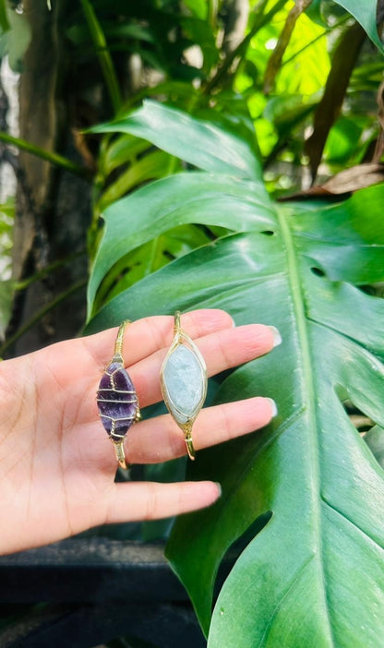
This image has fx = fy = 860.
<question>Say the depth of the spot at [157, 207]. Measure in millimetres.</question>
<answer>435mm</answer>
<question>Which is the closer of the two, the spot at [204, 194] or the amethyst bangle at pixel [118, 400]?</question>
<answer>The amethyst bangle at pixel [118, 400]</answer>
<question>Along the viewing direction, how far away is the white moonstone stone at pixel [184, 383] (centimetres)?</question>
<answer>37.6cm</answer>
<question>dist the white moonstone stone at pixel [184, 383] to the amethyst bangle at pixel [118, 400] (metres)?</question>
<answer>0.031m</answer>
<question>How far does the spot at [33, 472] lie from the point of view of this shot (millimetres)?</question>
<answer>404mm</answer>
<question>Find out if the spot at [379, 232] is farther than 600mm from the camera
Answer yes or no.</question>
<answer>No</answer>
